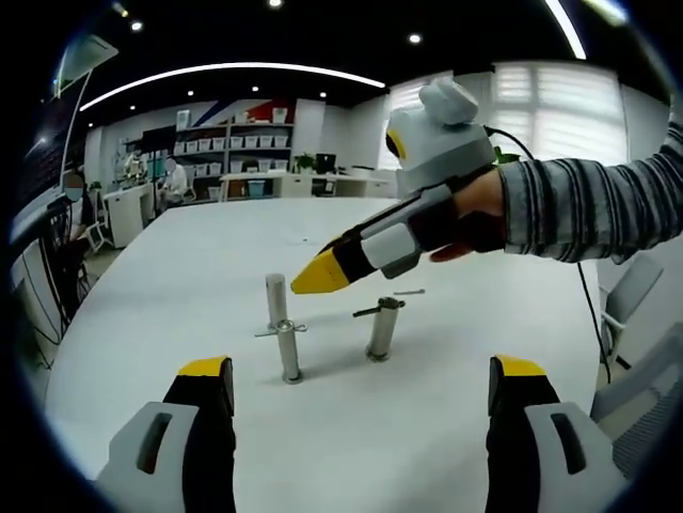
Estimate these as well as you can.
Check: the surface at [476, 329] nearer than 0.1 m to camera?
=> no
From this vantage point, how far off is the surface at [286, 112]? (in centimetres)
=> ~434.8 cm
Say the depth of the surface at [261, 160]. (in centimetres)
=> ~442.1 cm
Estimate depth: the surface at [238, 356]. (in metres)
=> ~0.188 m
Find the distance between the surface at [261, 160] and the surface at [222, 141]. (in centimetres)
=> ~107.8 cm
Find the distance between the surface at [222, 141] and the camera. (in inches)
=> ~151.1 in
